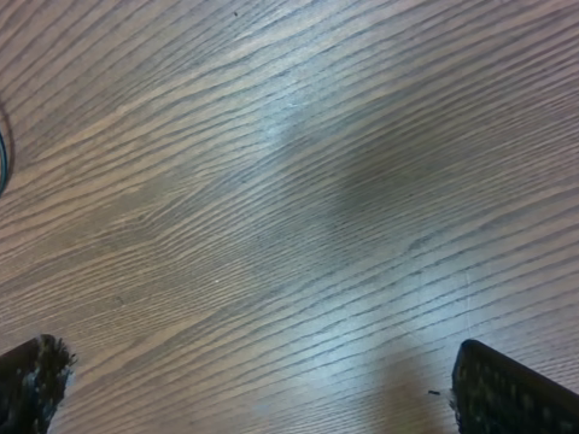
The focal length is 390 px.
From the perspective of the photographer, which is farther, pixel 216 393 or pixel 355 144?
pixel 216 393

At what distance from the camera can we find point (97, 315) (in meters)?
0.32

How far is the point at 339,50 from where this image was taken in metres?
0.23

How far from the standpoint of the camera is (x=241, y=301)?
0.29m

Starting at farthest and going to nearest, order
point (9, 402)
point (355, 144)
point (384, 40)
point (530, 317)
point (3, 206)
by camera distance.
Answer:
1. point (3, 206)
2. point (530, 317)
3. point (355, 144)
4. point (384, 40)
5. point (9, 402)

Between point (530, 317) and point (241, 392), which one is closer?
point (530, 317)

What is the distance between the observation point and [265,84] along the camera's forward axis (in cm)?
24.4

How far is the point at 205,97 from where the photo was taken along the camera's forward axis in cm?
25.1

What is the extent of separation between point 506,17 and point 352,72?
8.5cm

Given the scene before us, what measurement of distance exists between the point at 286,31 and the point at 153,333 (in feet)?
0.81

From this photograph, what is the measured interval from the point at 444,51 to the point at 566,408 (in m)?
0.21

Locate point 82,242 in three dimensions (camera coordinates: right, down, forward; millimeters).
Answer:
(-162, 20, 297)

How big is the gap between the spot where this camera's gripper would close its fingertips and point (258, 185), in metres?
0.18

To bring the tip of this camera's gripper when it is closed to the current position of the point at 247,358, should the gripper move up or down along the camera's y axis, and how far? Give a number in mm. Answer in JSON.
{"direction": "down", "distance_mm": 79}

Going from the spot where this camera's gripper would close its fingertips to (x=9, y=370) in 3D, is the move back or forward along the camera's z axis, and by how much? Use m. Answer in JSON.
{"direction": "back", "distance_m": 0.025}

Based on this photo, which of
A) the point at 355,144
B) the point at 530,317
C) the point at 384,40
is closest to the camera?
the point at 384,40

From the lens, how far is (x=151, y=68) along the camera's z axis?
0.25m

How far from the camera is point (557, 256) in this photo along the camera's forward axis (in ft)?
0.84

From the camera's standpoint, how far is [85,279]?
1.008 feet

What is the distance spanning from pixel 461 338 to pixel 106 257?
27.0 cm

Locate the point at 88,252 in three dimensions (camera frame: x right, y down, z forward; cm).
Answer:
(-15.9, 2.8, 29.9)

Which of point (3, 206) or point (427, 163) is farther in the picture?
point (3, 206)

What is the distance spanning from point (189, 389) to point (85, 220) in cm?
16.7

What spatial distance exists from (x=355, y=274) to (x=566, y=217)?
133mm

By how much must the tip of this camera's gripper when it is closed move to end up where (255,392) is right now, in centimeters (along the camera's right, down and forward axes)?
(-2.3, 11.1, 22.7)

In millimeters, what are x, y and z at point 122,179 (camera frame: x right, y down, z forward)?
(-121, -28, 276)

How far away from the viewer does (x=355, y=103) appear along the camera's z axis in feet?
0.79
